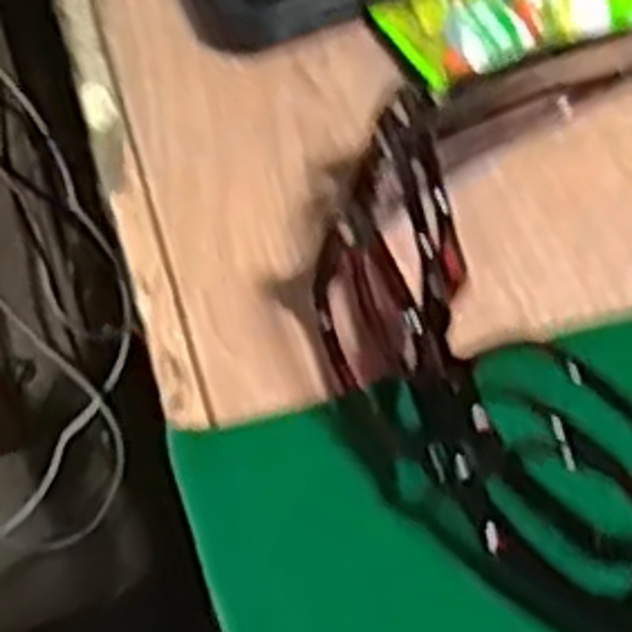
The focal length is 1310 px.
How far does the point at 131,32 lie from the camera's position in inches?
16.08

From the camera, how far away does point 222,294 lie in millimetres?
366

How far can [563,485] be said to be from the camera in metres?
0.31

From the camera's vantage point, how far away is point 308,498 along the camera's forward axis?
33.0 centimetres

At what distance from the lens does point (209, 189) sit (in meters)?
0.38

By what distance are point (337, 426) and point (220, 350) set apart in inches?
1.57

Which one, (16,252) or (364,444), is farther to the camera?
(16,252)

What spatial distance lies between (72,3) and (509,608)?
0.23 meters

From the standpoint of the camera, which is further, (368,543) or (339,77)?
(339,77)

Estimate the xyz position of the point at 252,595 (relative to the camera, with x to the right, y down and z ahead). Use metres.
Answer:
(-0.015, 0.067, 0.313)

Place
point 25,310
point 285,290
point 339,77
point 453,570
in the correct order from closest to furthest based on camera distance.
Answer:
point 453,570
point 285,290
point 339,77
point 25,310

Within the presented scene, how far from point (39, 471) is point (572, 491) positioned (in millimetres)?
608

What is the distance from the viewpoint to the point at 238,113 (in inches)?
15.59

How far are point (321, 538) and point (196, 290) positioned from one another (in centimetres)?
8.3

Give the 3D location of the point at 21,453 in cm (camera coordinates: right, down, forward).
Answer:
(-19.2, 9.0, 84.8)

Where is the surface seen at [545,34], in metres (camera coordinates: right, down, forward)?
(0.070, -0.085, 0.398)

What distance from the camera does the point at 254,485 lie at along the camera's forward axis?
1.084ft

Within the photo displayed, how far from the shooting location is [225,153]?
0.39 metres

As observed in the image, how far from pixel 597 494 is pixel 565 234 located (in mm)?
90

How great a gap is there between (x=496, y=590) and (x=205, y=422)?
0.283 ft

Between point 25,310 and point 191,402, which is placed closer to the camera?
point 191,402

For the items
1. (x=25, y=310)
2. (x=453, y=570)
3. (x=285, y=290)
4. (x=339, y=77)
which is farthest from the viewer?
(x=25, y=310)

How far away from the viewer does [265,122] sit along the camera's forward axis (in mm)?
393
